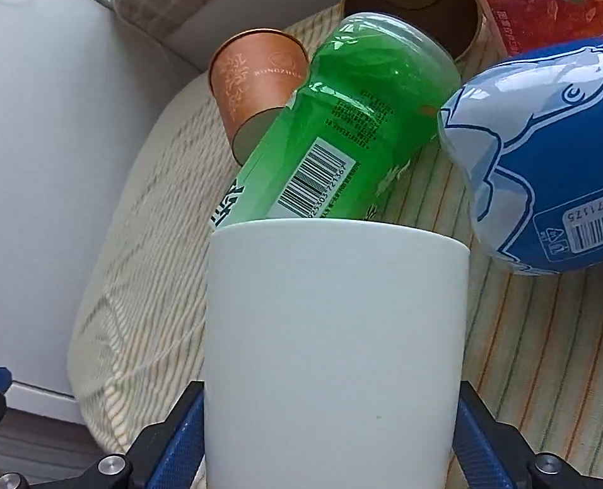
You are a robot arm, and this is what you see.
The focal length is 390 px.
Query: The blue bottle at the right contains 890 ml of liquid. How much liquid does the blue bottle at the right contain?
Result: The blue bottle contains 890 ml of liquid.
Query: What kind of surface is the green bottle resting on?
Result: A striped fabric surface
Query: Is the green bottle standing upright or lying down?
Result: The green bottle is lying down.
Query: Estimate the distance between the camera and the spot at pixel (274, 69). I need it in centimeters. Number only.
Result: 21.2
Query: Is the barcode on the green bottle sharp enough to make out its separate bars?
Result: Yes, fairly sharp
